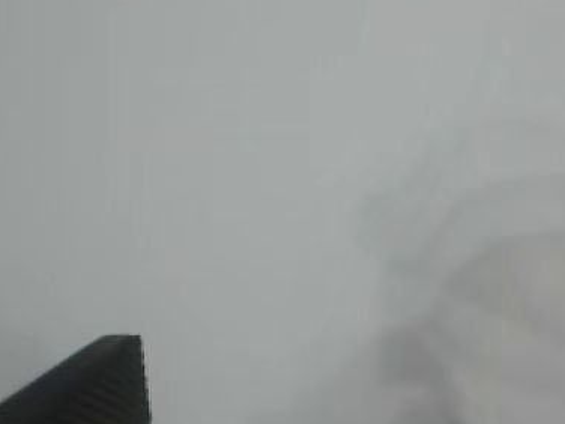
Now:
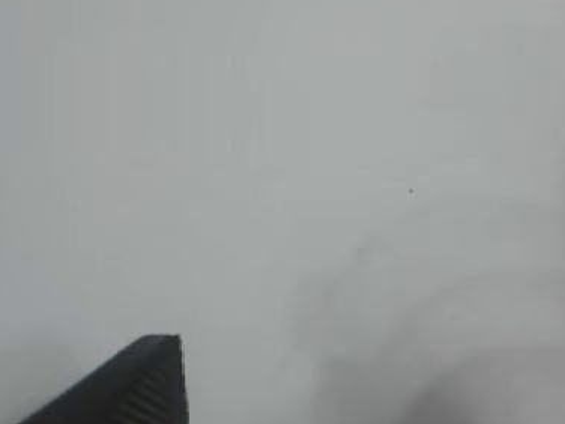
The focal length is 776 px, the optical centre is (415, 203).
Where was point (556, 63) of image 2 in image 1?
out of view
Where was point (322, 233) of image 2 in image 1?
[421, 146]
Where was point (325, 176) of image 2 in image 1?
[421, 103]
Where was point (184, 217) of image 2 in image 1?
[312, 138]
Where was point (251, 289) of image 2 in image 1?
[369, 189]
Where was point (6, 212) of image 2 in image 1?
[178, 141]
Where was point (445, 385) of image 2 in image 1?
[523, 252]
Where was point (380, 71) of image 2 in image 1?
[463, 16]
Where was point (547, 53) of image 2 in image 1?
out of view
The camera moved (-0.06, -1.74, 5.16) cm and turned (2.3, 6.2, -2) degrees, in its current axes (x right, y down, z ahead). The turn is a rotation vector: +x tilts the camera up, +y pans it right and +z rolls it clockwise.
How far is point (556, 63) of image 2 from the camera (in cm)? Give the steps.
Match in image 1: out of view, so can't triangulate
Depth by eye ≈ 25.7 cm
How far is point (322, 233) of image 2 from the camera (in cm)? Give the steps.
Match in image 1: (421, 146)
Lens distortion: small
Without the rotation = (421, 146) rotated by (-2.3, -6.2, 2) degrees = (338, 176)
Shift in y = 176 - 233 = -57 px
Pixels from centre = 176 - 203 = -27 px
Depth = (focal length · move down - pixels from centre · move ahead) / shift = (776 · (-1.74) - (-27) · 5.16) / (-57) = (-1350.24 - (-139.32)) / (-57) = -1210.92 / (-57) = 21.2 cm
